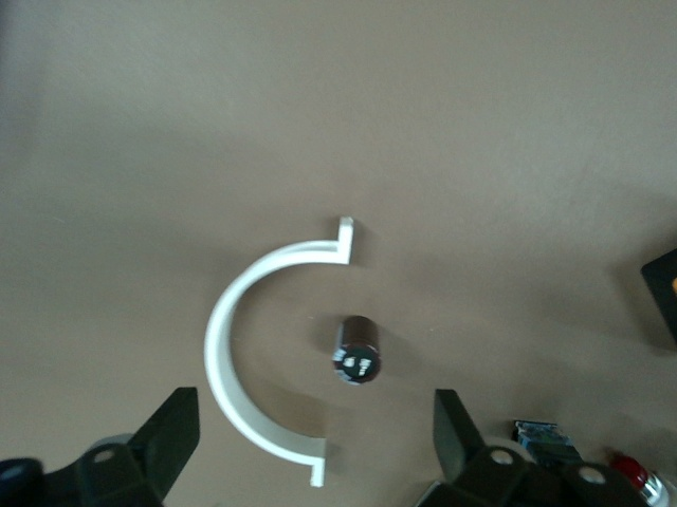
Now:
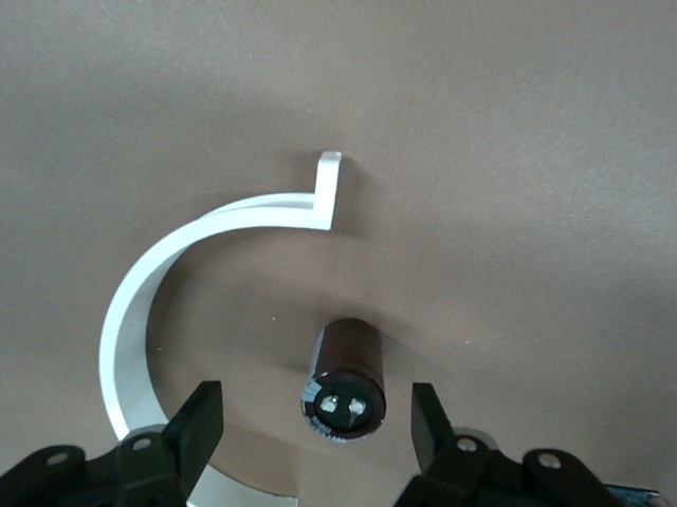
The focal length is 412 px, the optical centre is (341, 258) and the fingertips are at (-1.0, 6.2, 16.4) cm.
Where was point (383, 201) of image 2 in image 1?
[377, 245]
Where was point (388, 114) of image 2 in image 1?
[380, 194]
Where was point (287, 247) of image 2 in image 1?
[319, 274]
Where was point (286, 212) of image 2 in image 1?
[319, 254]
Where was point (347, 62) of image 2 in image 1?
[354, 165]
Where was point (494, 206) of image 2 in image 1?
[444, 247]
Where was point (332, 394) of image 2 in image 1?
[350, 356]
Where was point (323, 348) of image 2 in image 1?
[343, 332]
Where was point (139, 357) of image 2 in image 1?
[226, 345]
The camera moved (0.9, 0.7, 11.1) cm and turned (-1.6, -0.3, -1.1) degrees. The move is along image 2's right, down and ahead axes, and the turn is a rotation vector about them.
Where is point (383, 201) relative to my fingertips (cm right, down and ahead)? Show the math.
Same point in image 1: (377, 245)
Lens distortion: small
Without the rotation = (377, 245) rotated by (1.6, 0.3, 1.1) degrees = (380, 234)
Disparity in y = 234 − 201 = 33 px
Pixels from centre = 234 − 258 = -24 px
Depth = (focal length × move down − pixels from centre × move ahead) / disparity = (412 × 0.7 − (-24) × 11.1) / 33 = (288.4 − (-266.4)) / 33 = 554.8 / 33 = 16.8 cm
Right of the camera = (x − centre x) × depth / focal length = (383 − 341) × 16.8 / 412 = 1.7 cm
Down from the camera = (y − centre y) × depth / focal length = (201 − 258) × 16.8 / 412 = -2.3 cm
From the fingertips = (right, down, depth) − fingertips = (1.7, -2.3, 16.8) − (-1.0, 6.2, 16.4) = (2.7, -8.5, 0.4) cm
Between the fingers? no
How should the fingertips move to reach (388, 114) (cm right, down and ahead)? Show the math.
Same point in image 1: (380, 194)
Lens distortion: small
Without the rotation = (380, 194) rotated by (1.6, 0.3, 1.1) degrees = (384, 183)
Disparity in y = 183 − 114 = 69 px
Pixels from centre = 183 − 258 = -75 px
Depth = (focal length × move down − pixels from centre × move ahead) / disparity = (412 × 0.7 − (-75) × 11.1) / 69 = (288.4 − (-832.5)) / 69 = 1120.9 / 69 = 16.2 cm
Right of the camera = (x − centre x) × depth / focal length = (388 − 341) × 16.2 / 412 = 1.8 cm
Down from the camera = (y − centre y) × depth / focal length = (114 − 258) × 16.2 / 412 = -5.7 cm
From the fingertips = (right, down, depth) − fingertips = (1.8, -5.7, 16.2) − (-1.0, 6.2, 16.4) = (2.8, -11.9, -0.2) cm
Between the fingers? no
